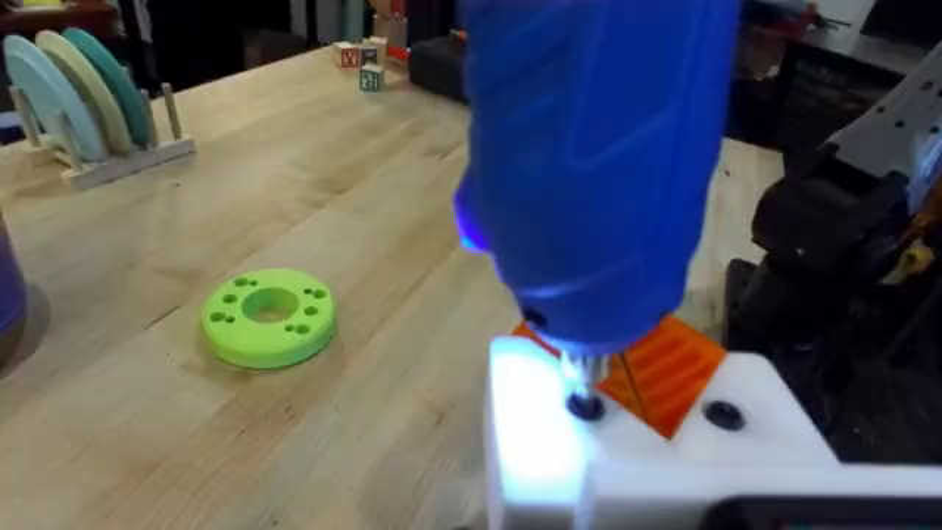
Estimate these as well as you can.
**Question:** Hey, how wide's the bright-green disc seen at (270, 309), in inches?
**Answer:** 3.4 inches

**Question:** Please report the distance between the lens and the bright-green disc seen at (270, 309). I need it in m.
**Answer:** 0.394 metres or so.

